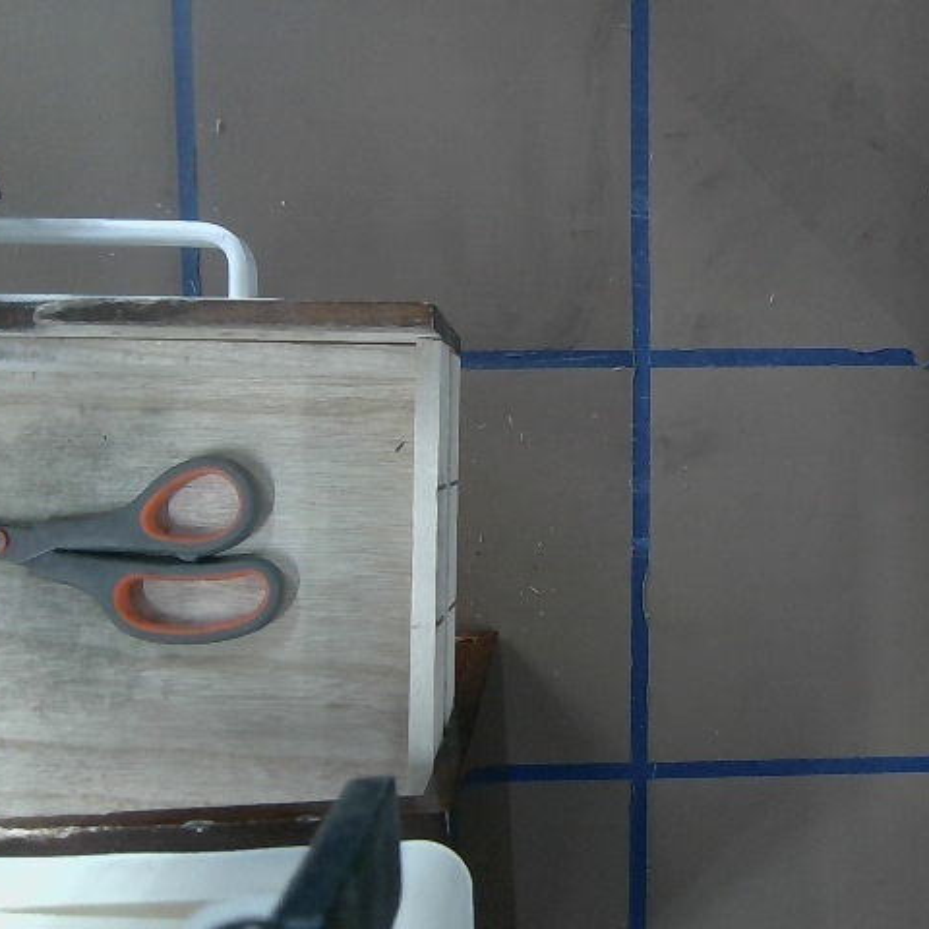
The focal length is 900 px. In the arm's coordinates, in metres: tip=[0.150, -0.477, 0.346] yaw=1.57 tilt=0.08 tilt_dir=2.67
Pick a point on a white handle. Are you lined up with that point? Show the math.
White handle: at (182, 233)
Spot straight below the gripper: (600, 540)
Gap right in the picture ≈ -0.163 m
Gap up in the picture ≈ 0.144 m
Picture right, in the arm's axes = (cos(yaw), sin(yaw)) = (cos(1.57), sin(1.57)) = (0.001, 1.000)
Picture up, in the arm's axes = (-sin(yaw), cos(yaw)) = (-1.000, 0.001)
Move = gap right * picture right + gap up * picture up = -0.163 * (0.001, 1.000) + 0.144 * (-1.000, 0.001) = (-0.144, -0.163) m
New position = tip + move = (0.150, -0.477) + (-0.144, -0.163) = (0.006, -0.640) m
Length of the move = sqrt((-0.144)^2 + (-0.163)^2) = 0.217 m
Lined up (within 0.02 m)? 0.217 >= 0.02, so no
